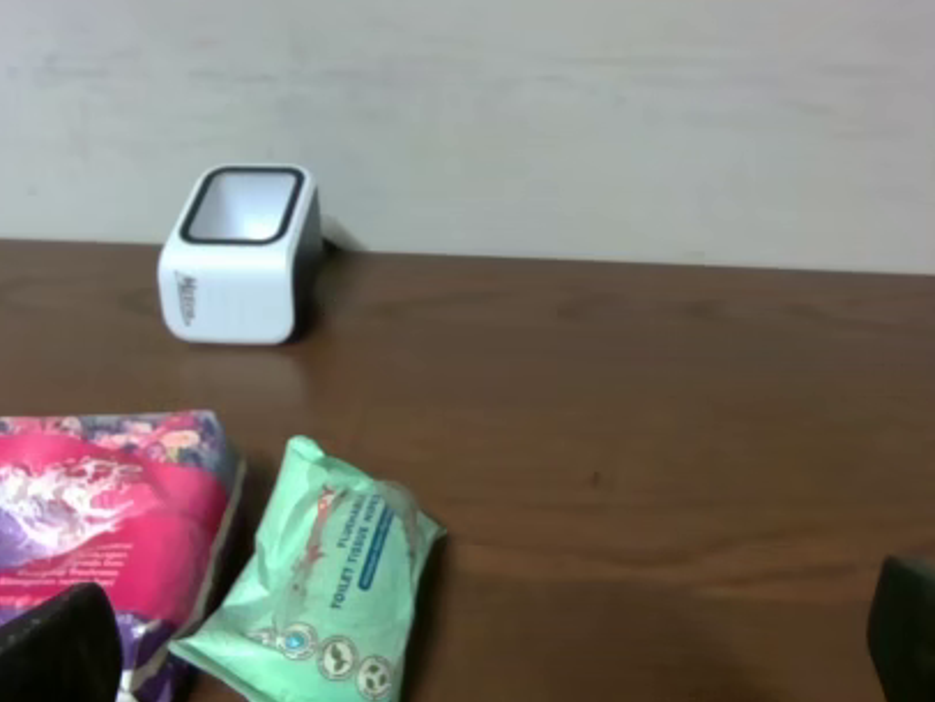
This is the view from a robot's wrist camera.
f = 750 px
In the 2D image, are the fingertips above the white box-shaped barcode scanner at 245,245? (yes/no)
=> no
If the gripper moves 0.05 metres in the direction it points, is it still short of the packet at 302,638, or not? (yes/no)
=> yes
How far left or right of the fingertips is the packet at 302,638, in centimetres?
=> 5.7 to the left
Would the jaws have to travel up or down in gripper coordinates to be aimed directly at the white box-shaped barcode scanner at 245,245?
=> down
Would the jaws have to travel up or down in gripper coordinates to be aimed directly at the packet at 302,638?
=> down
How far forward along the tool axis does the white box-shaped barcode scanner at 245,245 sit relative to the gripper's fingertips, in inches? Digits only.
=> 15.0
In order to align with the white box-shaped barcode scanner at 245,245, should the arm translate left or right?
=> left
